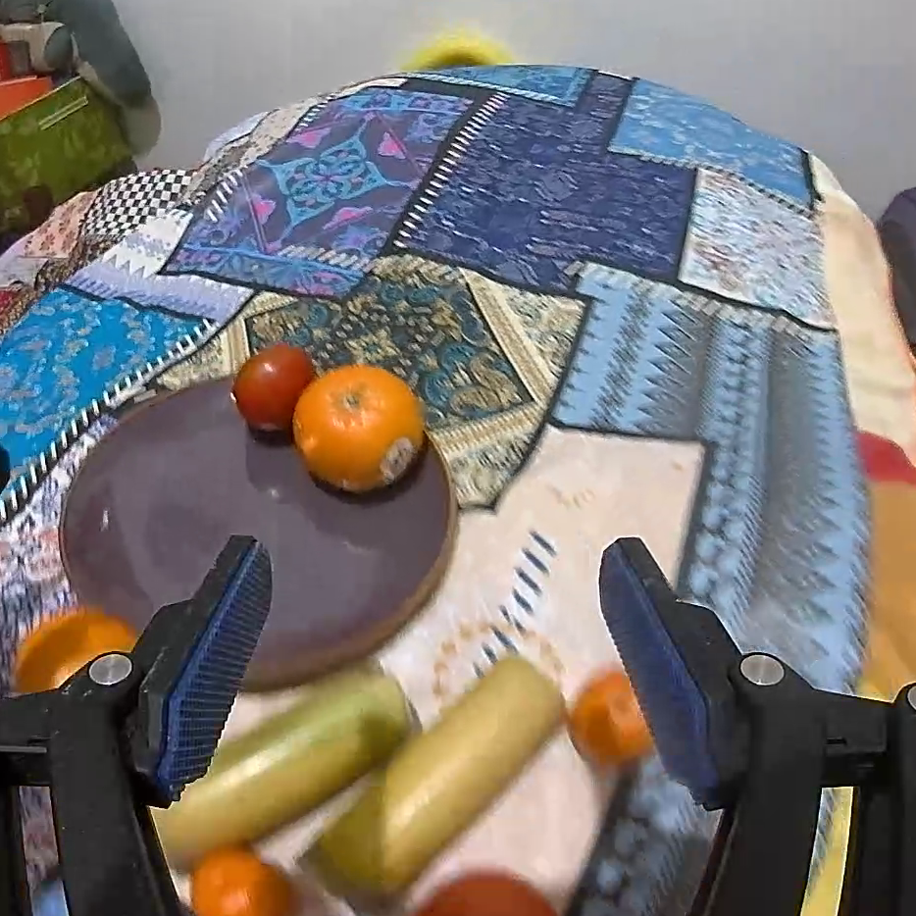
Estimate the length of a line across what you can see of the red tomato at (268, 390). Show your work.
Actual size: about 5.0 cm
Edge pixels: (251, 430), (289, 345)
Size in the image = sqrt((289 - 251)^2 + (430 - 345)^2) = 93 px
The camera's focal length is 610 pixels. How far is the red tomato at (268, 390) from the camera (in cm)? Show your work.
Depth = focal length * actual size / size in the image = 610 * 5.0 / 93 = 32.8 cm
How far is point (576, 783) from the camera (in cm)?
18.6
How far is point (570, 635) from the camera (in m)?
0.233
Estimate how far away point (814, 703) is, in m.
0.061
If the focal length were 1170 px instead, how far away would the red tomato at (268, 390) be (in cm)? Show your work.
Depth = focal length * actual size / size in the image = 1170 * 5.0 / 93 = 62.9 cm
